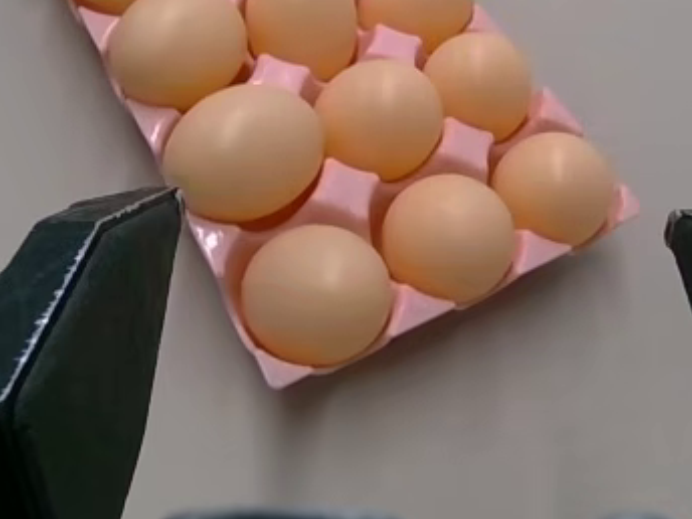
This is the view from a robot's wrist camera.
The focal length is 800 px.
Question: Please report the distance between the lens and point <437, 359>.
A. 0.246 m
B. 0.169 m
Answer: A. 0.246 m

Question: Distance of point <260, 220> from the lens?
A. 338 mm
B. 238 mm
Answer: B. 238 mm

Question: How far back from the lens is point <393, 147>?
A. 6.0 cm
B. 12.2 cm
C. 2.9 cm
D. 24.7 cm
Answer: D. 24.7 cm

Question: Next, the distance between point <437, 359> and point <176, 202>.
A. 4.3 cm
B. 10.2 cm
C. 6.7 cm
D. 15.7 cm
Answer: D. 15.7 cm

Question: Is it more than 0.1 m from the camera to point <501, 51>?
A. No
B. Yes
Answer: B. Yes

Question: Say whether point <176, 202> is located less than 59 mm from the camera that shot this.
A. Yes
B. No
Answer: B. No

